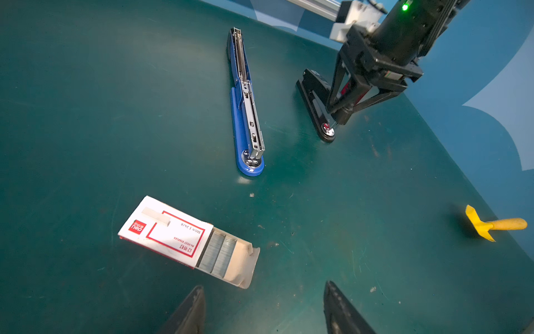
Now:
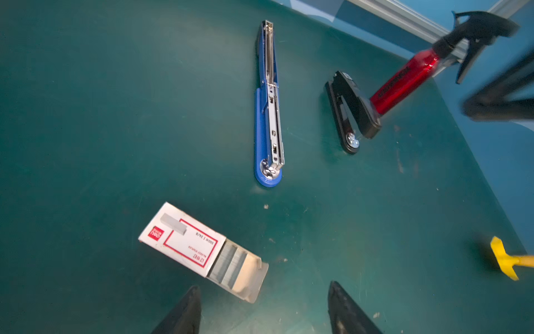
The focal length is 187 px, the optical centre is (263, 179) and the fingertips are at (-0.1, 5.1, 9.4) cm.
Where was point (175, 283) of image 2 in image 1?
[162, 279]
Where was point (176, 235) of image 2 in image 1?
[160, 227]
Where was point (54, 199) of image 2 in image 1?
[20, 202]
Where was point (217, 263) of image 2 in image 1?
[206, 253]
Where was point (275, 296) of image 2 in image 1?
[270, 280]
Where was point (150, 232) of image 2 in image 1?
[131, 226]
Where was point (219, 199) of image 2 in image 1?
[203, 191]
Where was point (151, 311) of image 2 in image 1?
[137, 310]
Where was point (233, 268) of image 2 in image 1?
[223, 257]
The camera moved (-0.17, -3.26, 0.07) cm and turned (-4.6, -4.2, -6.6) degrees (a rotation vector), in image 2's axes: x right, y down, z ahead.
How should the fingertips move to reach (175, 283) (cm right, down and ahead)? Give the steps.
Match in image 1: (162, 279)
Lens distortion: small
With the camera's turn undone = (162, 279) rotated by (4.6, 4.2, 6.6) degrees = (173, 247)
Shift in y = 247 - 283 = -36 px
Pixels from centre = 247 - 179 = 68 px
Depth = (focal length * move down - pixels from centre * move ahead) / shift = (187 * (-3.26) - 68 * 0.07) / (-36) = (-609.62 - 4.76) / (-36) = -614.38 / (-36) = 17.1 cm
Right of the camera ~ -8.1 cm
Down from the camera ~ 8.8 cm
Offset = (right, down, depth) - fingertips = (-8.1, 8.8, 17.1) - (-0.1, 5.1, 9.4) = (-8.0, 3.7, 7.7) cm
Between the fingers? no
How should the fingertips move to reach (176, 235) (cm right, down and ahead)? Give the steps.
Match in image 1: (160, 227)
Lens distortion: small
With the camera's turn undone = (160, 227) rotated by (4.6, 4.2, 6.6) degrees = (175, 199)
Shift in y = 199 - 235 = -36 px
Pixels from centre = 199 - 179 = 20 px
Depth = (focal length * move down - pixels from centre * move ahead) / shift = (187 * (-3.26) - 20 * 0.07) / (-36) = (-609.62 - 1.4) / (-36) = -611.02 / (-36) = 17.0 cm
Right of the camera ~ -7.9 cm
Down from the camera ~ 4.6 cm
Offset = (right, down, depth) - fingertips = (-7.9, 4.6, 17.0) - (-0.1, 5.1, 9.4) = (-7.8, -0.5, 7.6) cm
Between the fingers? no
